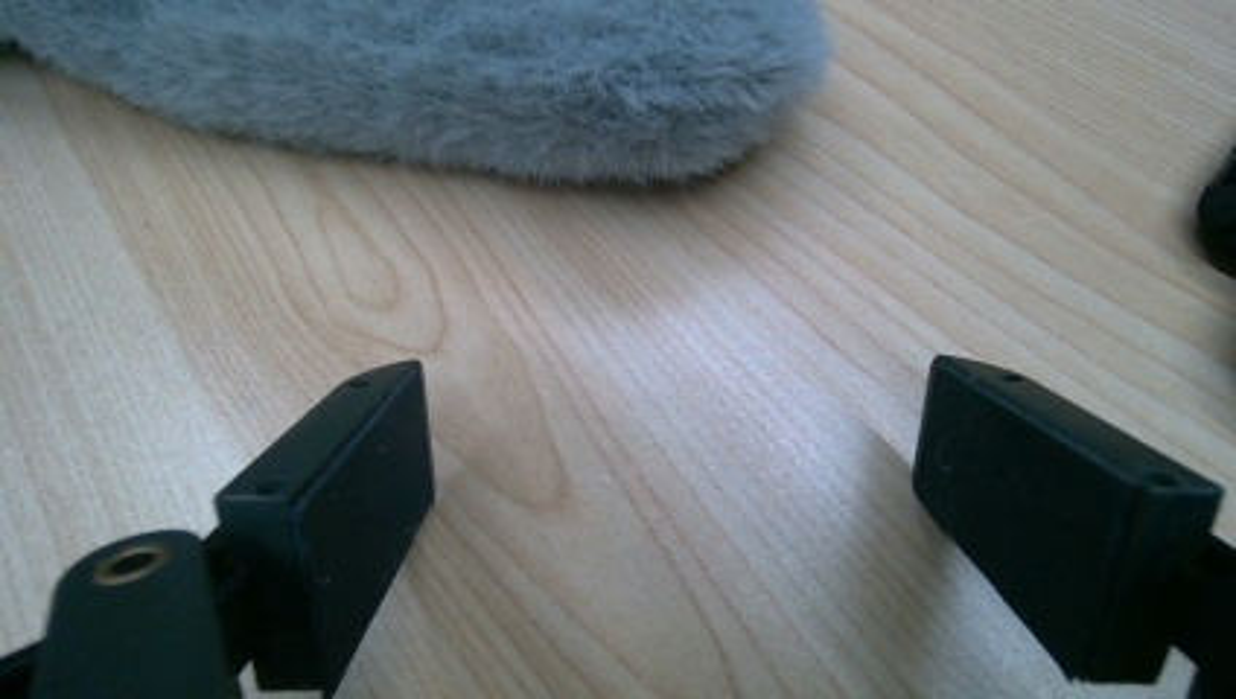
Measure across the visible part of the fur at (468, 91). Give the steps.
Real size ≈ 14.2 cm
Opposite edges: (115, 91), (811, 91)
Apparent size = 811 − 115 = 696 px
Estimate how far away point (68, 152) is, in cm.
13.8
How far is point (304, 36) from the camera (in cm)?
11.3
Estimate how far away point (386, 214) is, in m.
0.130
